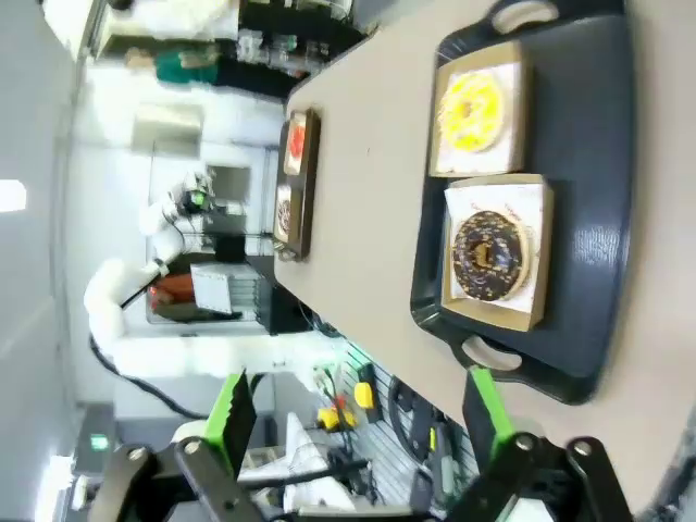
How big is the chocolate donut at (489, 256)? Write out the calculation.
Physical size ≈ 9.0 cm
Opposite edges: (484, 300), (490, 211)
Size in pixels = √((490 - 484)² + (300 - 211)²) = 89 px
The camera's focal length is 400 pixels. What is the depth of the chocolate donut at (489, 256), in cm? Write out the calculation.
Depth = focal length · physical size / size in pixels = 400 · 9.0 / 89 = 40.4 cm
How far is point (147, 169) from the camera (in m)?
3.81
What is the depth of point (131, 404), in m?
4.05
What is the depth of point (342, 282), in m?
0.79
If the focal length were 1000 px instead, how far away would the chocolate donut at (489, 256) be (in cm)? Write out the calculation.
Depth = focal length · physical size / size in pixels = 1000 · 9.0 / 89 = 101.1 cm
